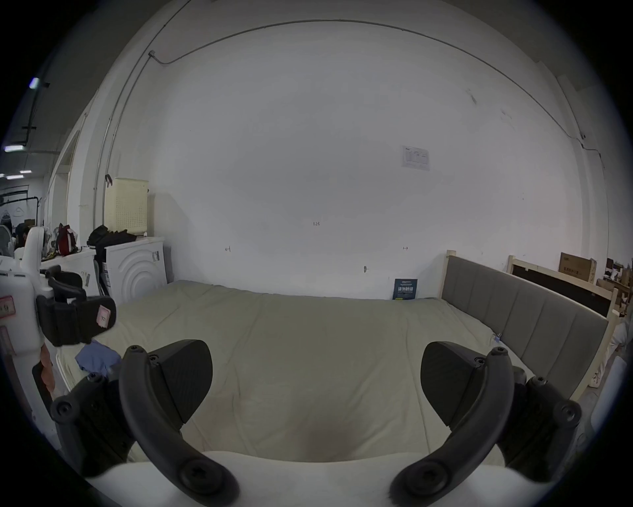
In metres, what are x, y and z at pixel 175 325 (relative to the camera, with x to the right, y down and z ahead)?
(-0.636, 0.323, 0.645)

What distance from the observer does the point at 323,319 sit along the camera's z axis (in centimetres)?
87.3

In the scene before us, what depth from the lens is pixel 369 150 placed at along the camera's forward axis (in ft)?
3.606

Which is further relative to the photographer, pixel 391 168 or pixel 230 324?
pixel 391 168

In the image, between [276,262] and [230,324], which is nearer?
[230,324]

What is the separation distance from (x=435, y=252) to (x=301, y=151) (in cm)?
116.1

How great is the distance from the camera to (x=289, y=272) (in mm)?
1256

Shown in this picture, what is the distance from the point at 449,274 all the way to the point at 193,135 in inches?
88.02

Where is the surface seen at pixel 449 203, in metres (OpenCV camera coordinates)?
(0.959, -0.365, 1.103)

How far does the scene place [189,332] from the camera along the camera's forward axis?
24.75 inches

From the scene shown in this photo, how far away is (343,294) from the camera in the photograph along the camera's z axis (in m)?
1.253

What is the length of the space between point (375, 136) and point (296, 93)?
67.3 cm

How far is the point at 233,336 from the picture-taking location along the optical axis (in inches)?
26.10

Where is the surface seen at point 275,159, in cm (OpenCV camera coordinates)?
(-28.1, -63.7, 115.3)

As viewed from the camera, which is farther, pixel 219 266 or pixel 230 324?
pixel 219 266

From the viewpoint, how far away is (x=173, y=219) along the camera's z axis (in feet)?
4.175

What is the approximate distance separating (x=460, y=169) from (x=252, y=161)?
1539 millimetres

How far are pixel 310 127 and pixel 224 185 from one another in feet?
2.423

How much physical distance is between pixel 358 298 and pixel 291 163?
3.337ft

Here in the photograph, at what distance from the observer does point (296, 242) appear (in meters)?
1.224

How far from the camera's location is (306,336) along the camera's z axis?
71.6 centimetres
